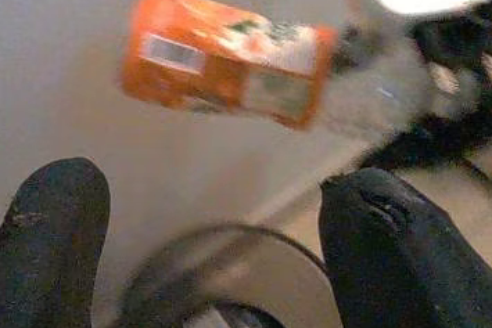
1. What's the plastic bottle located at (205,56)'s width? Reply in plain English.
The real-world width of the plastic bottle located at (205,56) is close to 42 mm.
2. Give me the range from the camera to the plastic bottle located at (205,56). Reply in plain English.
The plastic bottle located at (205,56) has a depth from the camera of 247 mm.
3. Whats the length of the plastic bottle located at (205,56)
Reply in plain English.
The true length of the plastic bottle located at (205,56), not its pixel size, is 129 mm.
